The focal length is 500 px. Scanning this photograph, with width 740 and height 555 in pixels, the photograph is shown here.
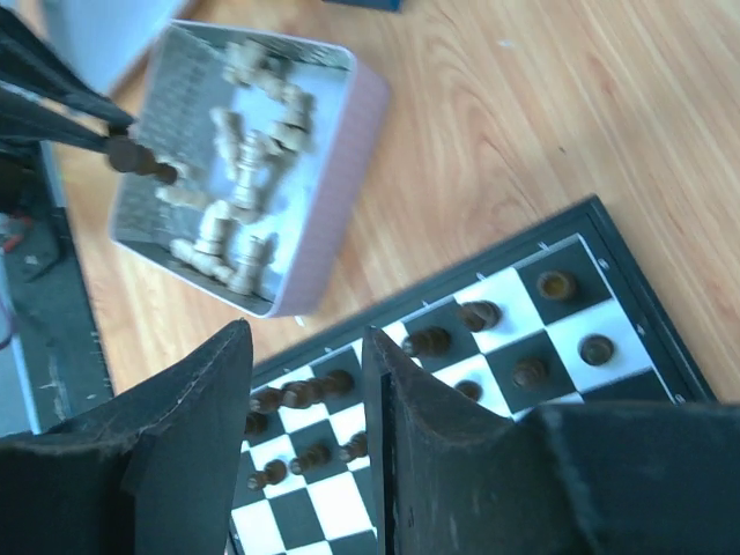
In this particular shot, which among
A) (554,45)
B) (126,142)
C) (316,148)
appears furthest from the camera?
(316,148)

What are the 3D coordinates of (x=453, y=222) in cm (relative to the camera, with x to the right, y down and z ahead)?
(5.0, -3.3, 30.8)

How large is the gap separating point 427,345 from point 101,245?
0.333 m

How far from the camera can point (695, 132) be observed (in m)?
0.259

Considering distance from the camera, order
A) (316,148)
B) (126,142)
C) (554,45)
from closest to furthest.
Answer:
(126,142) < (554,45) < (316,148)

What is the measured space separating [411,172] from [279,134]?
3.68 inches

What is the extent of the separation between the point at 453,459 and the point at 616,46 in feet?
0.965

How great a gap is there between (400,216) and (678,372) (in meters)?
0.169

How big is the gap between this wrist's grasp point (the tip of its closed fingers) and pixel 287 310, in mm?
171

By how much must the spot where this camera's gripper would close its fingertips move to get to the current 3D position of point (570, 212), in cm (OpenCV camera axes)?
(12.1, -5.0, 11.4)

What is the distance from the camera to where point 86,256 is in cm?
45.4

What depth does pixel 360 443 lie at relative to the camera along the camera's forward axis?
0.305 metres

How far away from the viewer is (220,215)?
34.2 centimetres

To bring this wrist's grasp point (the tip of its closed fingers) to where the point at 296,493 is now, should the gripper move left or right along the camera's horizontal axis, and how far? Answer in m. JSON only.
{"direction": "left", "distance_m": 0.029}

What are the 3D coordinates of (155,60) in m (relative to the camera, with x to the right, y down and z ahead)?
(-0.159, -0.161, 0.353)

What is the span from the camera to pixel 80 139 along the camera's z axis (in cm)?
23.5

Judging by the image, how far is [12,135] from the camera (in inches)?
8.28

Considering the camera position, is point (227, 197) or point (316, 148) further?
point (227, 197)

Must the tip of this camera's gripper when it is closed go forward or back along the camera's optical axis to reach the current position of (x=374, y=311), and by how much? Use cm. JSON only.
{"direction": "forward", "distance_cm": 15.8}

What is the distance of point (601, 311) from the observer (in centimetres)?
25.6

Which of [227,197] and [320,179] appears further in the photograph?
[227,197]

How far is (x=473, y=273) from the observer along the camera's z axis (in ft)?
0.923

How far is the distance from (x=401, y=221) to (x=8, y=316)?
0.452m

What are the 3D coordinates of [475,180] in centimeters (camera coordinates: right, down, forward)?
(6.3, -5.8, 30.3)

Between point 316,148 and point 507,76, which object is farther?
point 316,148

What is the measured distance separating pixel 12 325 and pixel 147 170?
37.7 cm

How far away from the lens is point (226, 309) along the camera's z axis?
1.250ft
